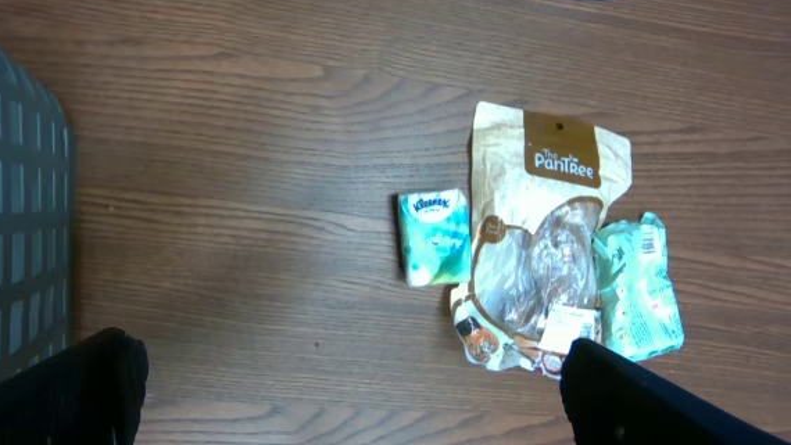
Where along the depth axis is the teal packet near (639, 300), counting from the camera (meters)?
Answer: 0.392 m
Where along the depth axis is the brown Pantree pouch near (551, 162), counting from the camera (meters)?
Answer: 0.382 m
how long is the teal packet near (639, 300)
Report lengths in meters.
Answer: 0.117 m
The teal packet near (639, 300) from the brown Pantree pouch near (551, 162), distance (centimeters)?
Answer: 14.6 cm
